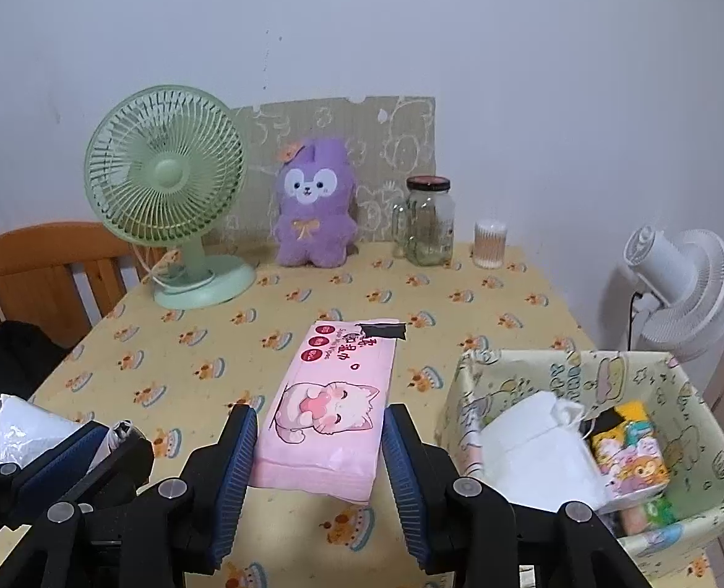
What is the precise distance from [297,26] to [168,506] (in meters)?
0.72

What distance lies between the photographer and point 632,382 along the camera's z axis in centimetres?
24.7

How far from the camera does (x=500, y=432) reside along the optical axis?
0.22 meters

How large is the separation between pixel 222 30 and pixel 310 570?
0.78m

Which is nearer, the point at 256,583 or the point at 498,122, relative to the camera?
the point at 256,583

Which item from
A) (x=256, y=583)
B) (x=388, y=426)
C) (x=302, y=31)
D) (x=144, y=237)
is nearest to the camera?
(x=388, y=426)

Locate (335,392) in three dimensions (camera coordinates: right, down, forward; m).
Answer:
(-0.009, 0.034, 0.128)

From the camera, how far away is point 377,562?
0.21 m

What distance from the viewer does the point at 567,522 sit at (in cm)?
6.3

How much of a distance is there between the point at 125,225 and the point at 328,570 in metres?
0.45

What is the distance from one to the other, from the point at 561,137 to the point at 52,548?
0.83m

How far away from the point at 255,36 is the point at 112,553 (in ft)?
2.42

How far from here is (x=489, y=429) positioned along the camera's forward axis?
230 millimetres

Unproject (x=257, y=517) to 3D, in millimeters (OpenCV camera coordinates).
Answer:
(-74, 165, 240)

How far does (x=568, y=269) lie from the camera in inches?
29.91

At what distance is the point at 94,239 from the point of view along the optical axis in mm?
694

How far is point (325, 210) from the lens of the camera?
0.61 metres

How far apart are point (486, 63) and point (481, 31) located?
0.208 feet

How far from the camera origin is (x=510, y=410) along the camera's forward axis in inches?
9.08

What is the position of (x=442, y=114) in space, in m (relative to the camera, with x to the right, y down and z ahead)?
(0.152, -0.326, 0.631)

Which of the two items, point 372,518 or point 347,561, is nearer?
point 347,561

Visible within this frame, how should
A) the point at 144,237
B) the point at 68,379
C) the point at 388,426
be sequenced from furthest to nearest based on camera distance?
the point at 144,237 → the point at 68,379 → the point at 388,426

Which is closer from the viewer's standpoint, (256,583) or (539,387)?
(256,583)
